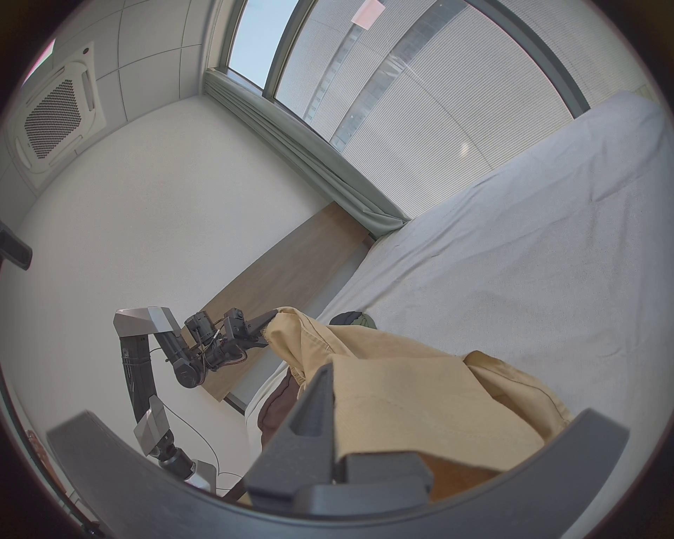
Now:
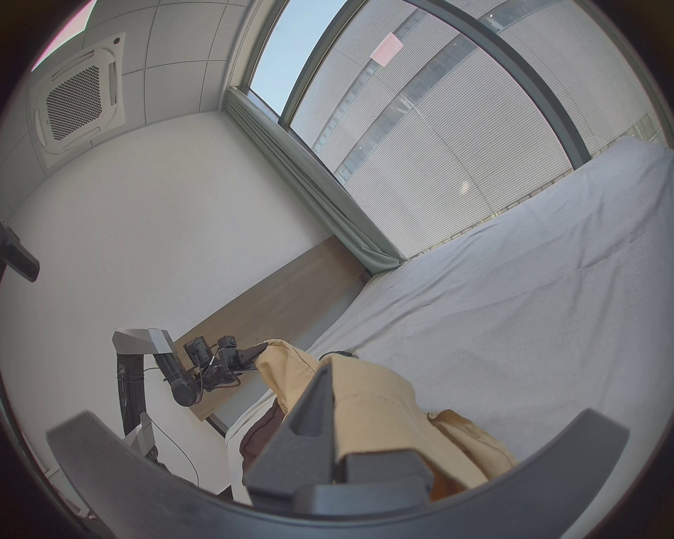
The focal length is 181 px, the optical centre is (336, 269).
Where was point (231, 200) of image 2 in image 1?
[223, 179]
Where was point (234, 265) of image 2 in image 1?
[235, 242]
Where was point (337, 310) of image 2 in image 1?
[344, 276]
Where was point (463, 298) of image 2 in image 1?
[474, 243]
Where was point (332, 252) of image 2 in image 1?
[334, 219]
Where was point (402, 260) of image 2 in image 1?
[406, 220]
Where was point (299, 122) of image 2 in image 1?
[285, 93]
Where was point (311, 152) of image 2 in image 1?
[302, 122]
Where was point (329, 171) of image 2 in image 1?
[324, 138]
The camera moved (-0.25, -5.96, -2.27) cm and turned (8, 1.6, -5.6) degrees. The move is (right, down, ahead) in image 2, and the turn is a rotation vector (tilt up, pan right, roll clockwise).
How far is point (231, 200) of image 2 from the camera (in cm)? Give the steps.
In image 1: (223, 179)
Lens distortion: too large to triangulate
Depth by eye ≈ 116.4 cm
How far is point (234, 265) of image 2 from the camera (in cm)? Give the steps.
In image 1: (235, 242)
Lens distortion: too large to triangulate
Depth by eye ≈ 102.8 cm
